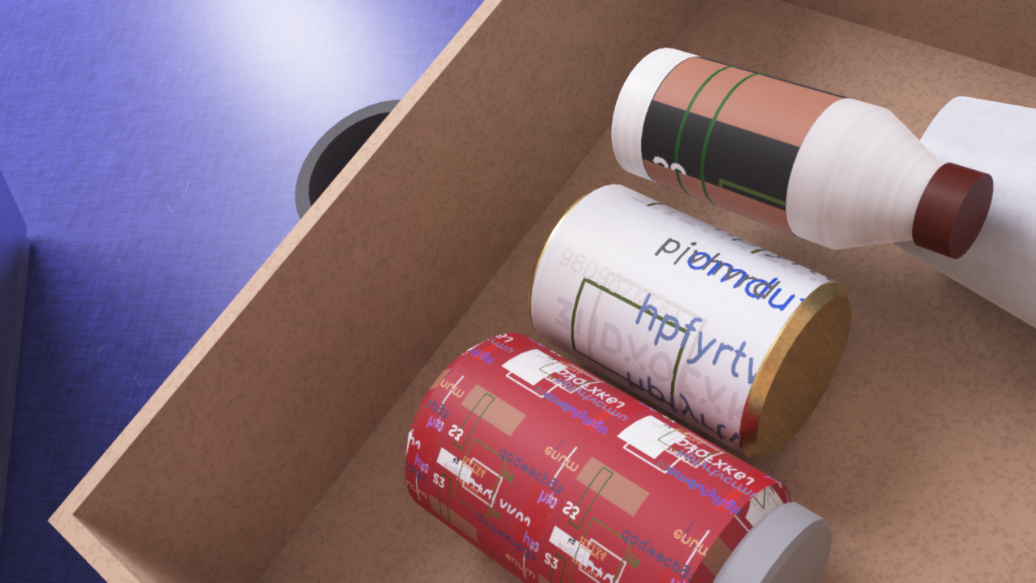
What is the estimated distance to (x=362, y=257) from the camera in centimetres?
43.6

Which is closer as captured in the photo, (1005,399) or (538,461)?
(538,461)

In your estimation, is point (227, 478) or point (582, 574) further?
point (227, 478)

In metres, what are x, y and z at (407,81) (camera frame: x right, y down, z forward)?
(-0.063, -0.119, 0.604)

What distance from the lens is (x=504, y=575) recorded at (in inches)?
17.23

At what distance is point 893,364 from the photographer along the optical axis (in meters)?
0.428

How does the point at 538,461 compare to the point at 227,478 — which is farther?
the point at 227,478

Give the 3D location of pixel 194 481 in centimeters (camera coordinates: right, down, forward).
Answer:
(-12.7, 7.4, 41.6)

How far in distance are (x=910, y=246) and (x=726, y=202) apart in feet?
0.242

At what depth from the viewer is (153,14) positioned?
71.5 centimetres

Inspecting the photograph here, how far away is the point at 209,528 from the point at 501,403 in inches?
5.56

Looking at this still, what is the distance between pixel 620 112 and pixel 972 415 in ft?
0.588

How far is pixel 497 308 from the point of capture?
1.653 feet

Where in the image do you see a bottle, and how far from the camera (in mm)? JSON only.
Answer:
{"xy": [793, 157], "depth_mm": 367}

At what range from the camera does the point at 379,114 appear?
0.564 metres

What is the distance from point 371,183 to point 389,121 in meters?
0.025

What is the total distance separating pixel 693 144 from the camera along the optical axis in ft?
1.290

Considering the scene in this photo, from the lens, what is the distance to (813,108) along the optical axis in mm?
371
